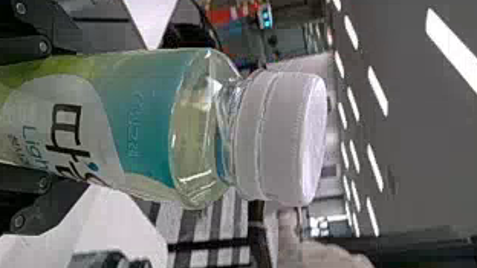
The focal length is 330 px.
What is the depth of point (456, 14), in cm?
307.7
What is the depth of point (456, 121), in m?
3.383
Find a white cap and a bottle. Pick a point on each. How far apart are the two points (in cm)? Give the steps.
White cap: at (279, 140), depth: about 8.8 cm
Bottle: at (146, 123), depth: about 9.1 cm
Gap in the image plane: about 3.6 cm
Depth gap = 9.1 - 8.8 = 0.3 cm
Total distance = sqrt(gap in the image plane^2 + depth gap^2) = sqrt(3.6^2 + 0.3^2) = 3.6 cm
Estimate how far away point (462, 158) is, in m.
3.334
